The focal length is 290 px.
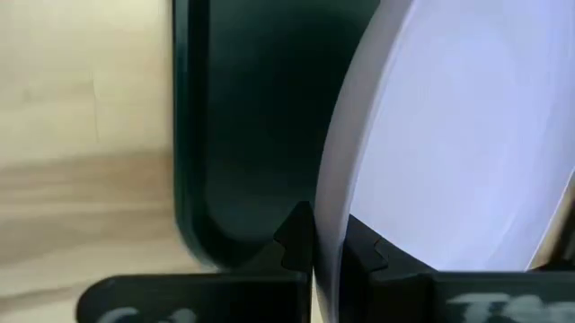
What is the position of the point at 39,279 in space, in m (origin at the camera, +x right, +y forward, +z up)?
(-0.156, 0.179, -0.072)

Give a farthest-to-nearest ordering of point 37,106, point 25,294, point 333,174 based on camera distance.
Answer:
1. point 25,294
2. point 37,106
3. point 333,174

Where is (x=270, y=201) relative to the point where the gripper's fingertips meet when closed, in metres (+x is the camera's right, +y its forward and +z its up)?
(-0.026, 0.129, -0.011)

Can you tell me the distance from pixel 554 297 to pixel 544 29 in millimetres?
161

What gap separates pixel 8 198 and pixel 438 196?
23.4 cm

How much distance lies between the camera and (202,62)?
0.180 metres

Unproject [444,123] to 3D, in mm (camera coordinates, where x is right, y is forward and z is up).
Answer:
(71, 134, 19)

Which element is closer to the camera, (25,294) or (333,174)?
(333,174)

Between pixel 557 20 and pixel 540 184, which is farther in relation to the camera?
pixel 540 184

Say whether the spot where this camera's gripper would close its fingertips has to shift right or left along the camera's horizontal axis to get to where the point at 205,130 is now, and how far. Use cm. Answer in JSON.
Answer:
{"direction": "left", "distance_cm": 6.7}

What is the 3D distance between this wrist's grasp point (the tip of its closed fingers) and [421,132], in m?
0.061

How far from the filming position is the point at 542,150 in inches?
7.20

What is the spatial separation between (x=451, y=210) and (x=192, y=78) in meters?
0.171

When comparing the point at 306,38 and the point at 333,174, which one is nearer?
the point at 333,174

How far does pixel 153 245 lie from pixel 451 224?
19.4 cm

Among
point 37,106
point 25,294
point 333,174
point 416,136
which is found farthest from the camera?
point 25,294

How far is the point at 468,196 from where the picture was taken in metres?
0.164

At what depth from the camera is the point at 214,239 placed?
217 millimetres

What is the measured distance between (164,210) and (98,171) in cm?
4.8

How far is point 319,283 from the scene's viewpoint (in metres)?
0.086

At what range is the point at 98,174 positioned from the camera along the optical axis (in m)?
0.177

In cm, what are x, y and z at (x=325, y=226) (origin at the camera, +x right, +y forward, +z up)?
(1.0, 8.2, -1.7)

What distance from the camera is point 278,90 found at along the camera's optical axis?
210 mm

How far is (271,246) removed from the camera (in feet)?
0.232

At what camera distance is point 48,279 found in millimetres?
181

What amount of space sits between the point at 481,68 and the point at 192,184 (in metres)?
0.175

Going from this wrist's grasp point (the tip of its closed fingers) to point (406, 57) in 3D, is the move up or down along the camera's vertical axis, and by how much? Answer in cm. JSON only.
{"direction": "up", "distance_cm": 5.9}
